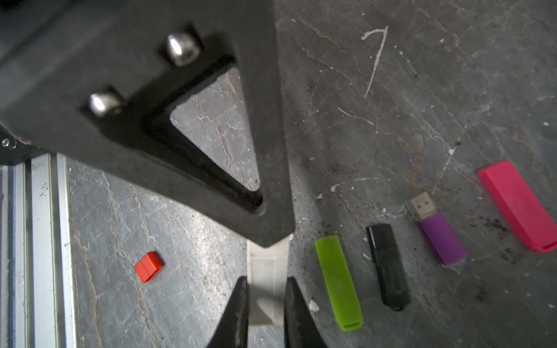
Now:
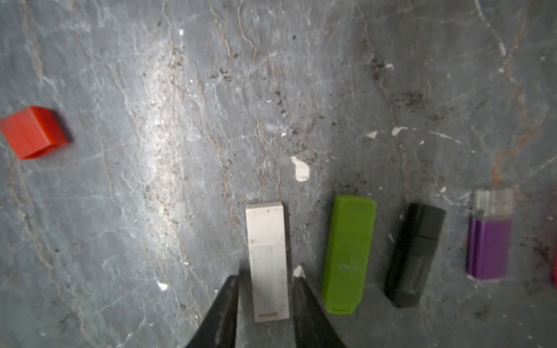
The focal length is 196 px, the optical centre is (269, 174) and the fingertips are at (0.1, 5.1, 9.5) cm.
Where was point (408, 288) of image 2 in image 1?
[393, 290]
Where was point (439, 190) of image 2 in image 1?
[381, 211]
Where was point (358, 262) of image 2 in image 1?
[344, 282]
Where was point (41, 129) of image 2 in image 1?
[151, 263]
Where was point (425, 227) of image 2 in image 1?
[379, 240]
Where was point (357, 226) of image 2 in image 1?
[332, 256]
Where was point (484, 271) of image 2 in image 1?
[445, 257]
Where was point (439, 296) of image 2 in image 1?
[432, 291]
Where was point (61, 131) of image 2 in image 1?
[159, 261]
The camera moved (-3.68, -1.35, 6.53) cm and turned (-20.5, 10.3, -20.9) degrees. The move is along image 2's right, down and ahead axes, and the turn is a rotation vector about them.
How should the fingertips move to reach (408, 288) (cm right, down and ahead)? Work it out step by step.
Same point in image 1: (393, 290)
Lens distortion: small
With the camera's turn undone = (393, 290) rotated by (20.5, -10.3, 20.9) degrees = (308, 228)
Parallax in x = 308 - 408 = -100 px
Pixels from centre = 308 - 269 = 39 px
Depth = (focal length × move right - pixels from centre × move ahead) / parallax = (196 × (-3.68) - 39 × 6.53) / (-100) = (-721.28 - 254.67) / (-100) = -975.95 / (-100) = 9.8 cm
Right of the camera ≈ 7.0 cm
Down from the camera ≈ 5.3 cm
Offset = (right, down, depth) - fingertips = (7.0, 5.3, 9.8) - (0.1, 5.1, 9.5) = (6.9, 0.2, 0.3) cm
Between the fingers? no
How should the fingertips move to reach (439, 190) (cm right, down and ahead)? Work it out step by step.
Same point in image 1: (381, 211)
Lens distortion: small
With the camera's turn undone = (381, 211) rotated by (20.5, -10.3, 20.9) degrees = (330, 169)
Parallax in x = 330 - 439 = -109 px
Pixels from centre = 330 - 269 = 61 px
Depth = (focal length × move right - pixels from centre × move ahead) / parallax = (196 × (-3.68) - 61 × 6.53) / (-109) = (-721.28 - 398.33) / (-109) = -1119.61 / (-109) = 10.3 cm
Right of the camera = (x - centre x) × depth / focal length = (439 - 269) × 10.3 / 196 = 8.9 cm
Down from the camera = (y - centre y) × depth / focal length = (190 - 174) × 10.3 / 196 = 0.8 cm
Offset = (right, down, depth) - fingertips = (8.9, 0.8, 10.3) - (0.1, 5.1, 9.5) = (8.8, -4.3, 0.8) cm
Between the fingers? no
